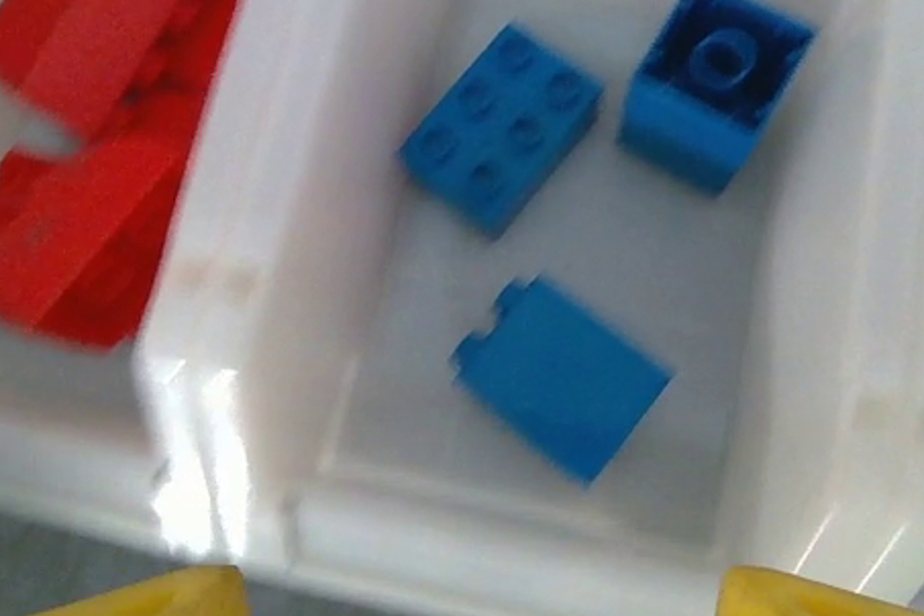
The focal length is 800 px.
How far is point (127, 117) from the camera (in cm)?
19.5
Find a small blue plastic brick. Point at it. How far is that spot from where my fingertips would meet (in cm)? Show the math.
Where the fingertips would meet: at (482, 605), depth ≈ 9.3 cm
Small blue plastic brick: at (519, 109), depth ≈ 20.6 cm
Forward = object depth − fingertip depth = 20.6 − 9.3 = 11.3 cm
Right of the fingertips ≈ 1.0 cm
Down from the fingertips ≈ -8.6 cm
Total distance = √(forward² + right² + down²) = √(11.3² + 1.0² + (-8.6)²) = 14.2 cm
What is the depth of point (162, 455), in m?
0.16
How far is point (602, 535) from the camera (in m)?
0.20
